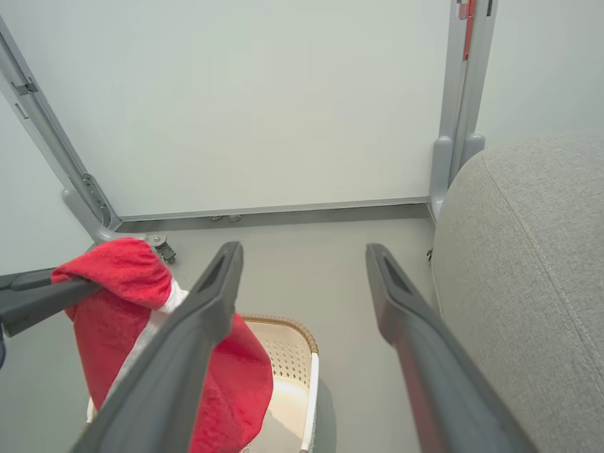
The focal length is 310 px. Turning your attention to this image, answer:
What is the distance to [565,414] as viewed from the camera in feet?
0.649

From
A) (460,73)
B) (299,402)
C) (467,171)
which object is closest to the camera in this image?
(467,171)

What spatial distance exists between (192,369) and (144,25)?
2.603ft

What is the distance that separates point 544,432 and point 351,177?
0.646m

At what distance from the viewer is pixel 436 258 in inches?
20.12

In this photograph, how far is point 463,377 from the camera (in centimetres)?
6.3

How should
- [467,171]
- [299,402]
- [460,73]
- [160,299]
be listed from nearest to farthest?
[160,299], [467,171], [299,402], [460,73]

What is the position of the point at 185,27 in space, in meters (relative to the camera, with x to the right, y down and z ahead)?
(-0.242, -0.415, 0.629)

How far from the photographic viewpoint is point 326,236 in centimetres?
86.0

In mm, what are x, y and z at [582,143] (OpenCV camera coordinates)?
(330, -98, 363)

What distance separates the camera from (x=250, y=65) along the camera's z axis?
663 mm

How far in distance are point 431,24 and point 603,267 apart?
1.776 ft

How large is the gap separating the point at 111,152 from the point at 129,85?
0.211m

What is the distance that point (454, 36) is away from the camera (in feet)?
1.943

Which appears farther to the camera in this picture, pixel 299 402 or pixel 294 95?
pixel 294 95

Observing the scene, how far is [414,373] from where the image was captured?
0.071 metres

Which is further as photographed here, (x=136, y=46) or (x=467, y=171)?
(x=136, y=46)

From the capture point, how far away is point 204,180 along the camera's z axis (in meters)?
0.852

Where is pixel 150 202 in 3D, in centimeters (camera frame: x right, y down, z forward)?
(-45.7, -7.3, 92.0)

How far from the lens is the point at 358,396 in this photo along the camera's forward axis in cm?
51.2

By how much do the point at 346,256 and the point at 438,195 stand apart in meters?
0.269

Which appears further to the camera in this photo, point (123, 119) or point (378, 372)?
point (123, 119)

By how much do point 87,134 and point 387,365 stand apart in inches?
36.11
